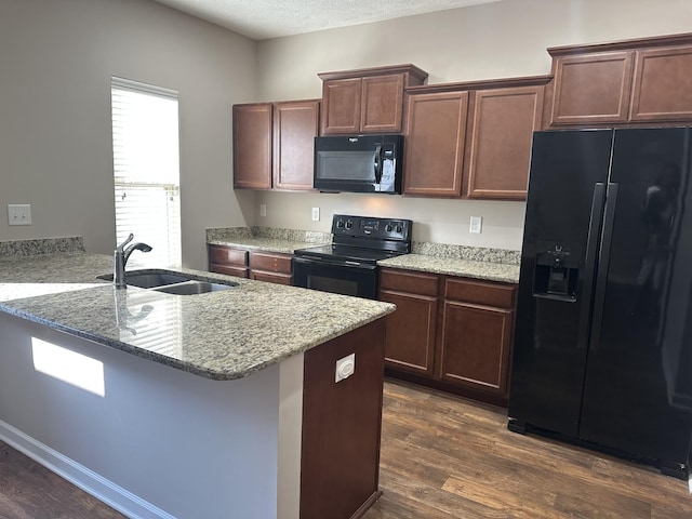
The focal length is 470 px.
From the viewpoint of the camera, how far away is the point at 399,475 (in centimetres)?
230

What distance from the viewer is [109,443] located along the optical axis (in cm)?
196

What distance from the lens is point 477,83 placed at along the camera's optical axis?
3062 millimetres

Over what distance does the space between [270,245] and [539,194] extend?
7.27 feet

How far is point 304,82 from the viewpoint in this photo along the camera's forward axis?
13.7ft

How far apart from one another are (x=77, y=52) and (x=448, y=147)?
250 centimetres

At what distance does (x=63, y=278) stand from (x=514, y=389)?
2.50 metres

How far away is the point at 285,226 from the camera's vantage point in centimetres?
447

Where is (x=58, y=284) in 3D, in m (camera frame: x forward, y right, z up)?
(2.16, -1.32, -0.12)

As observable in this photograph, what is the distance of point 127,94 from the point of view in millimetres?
3406

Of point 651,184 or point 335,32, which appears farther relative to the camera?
point 335,32

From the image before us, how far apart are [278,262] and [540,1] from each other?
103 inches

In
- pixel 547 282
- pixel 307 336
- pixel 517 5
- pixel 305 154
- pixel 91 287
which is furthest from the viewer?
pixel 305 154

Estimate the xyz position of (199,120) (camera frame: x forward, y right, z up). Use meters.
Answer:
(3.95, -1.23, 1.16)

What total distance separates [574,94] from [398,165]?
1187 mm

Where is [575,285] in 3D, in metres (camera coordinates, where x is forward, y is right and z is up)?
(2.52, 1.23, -0.14)

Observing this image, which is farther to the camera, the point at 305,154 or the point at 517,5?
the point at 305,154

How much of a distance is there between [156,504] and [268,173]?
9.37ft

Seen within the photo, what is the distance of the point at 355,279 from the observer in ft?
11.1

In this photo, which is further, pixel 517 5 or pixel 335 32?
pixel 335 32

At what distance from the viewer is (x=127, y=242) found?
2.20 meters

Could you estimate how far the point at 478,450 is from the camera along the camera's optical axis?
255cm

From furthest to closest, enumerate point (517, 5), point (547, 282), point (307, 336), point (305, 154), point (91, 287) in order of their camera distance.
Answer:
point (305, 154) > point (517, 5) > point (547, 282) > point (91, 287) > point (307, 336)
